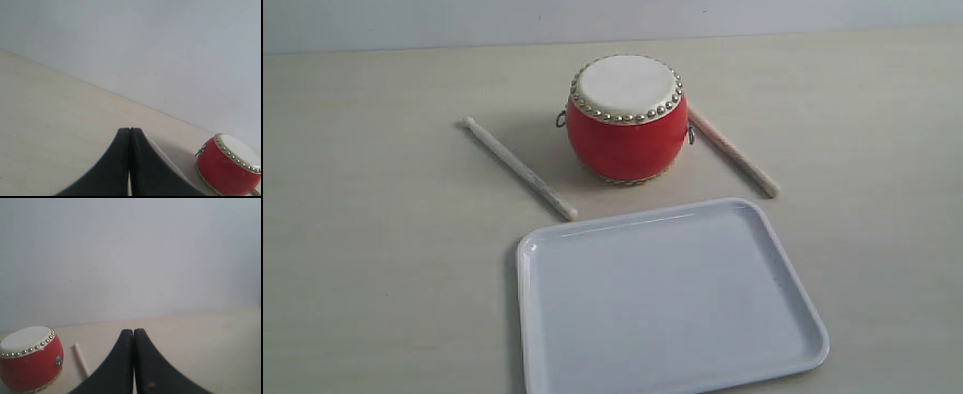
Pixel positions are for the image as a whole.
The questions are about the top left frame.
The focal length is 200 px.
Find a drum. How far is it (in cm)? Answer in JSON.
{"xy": [228, 169], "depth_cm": 44.1}
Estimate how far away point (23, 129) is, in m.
0.393
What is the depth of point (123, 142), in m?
0.096
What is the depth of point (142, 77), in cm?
68.3
